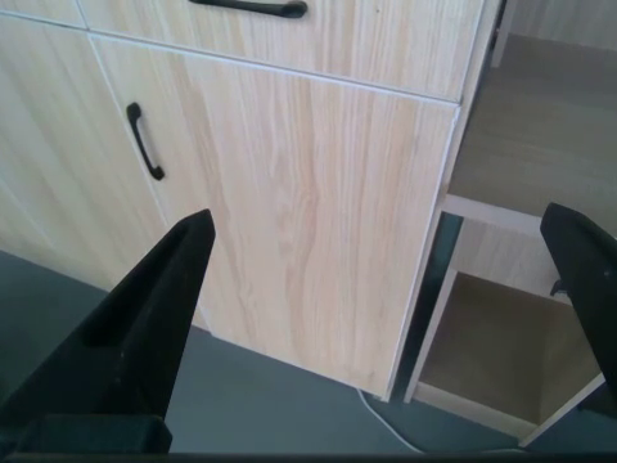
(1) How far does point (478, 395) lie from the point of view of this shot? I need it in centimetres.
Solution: 88.7cm
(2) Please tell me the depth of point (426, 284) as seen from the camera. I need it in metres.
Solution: 0.709m
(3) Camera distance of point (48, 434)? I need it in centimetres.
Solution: 6.6cm
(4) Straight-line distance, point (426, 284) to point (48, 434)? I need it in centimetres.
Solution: 68.9cm
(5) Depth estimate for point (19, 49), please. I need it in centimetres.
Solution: 64.8cm
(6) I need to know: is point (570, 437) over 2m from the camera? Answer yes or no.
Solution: no
